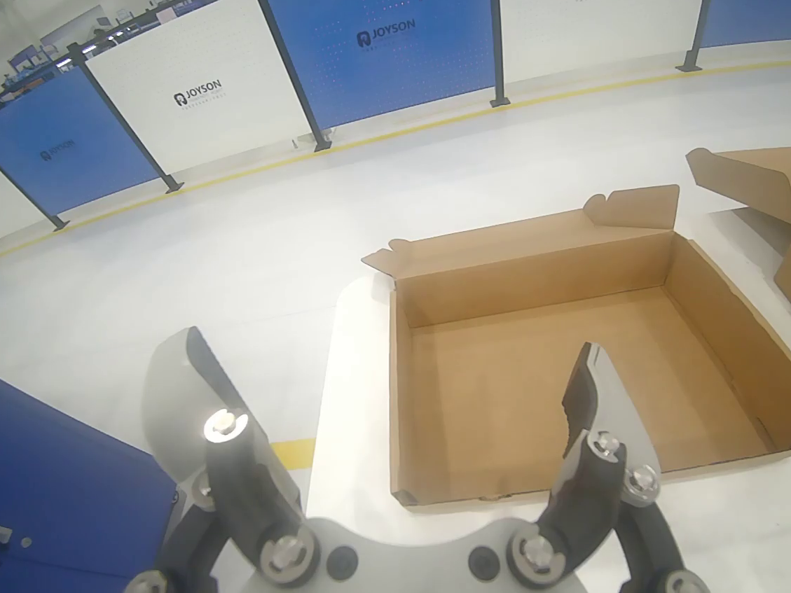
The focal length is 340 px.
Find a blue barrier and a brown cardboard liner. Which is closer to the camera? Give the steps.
Blue barrier: pixel (377, 37), depth: about 227.0 cm
Brown cardboard liner: pixel (486, 339), depth: about 38.6 cm
Comparison: 38.6 < 227.0
Answer: brown cardboard liner
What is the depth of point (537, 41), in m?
2.344
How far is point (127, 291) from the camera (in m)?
2.069
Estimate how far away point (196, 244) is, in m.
2.237
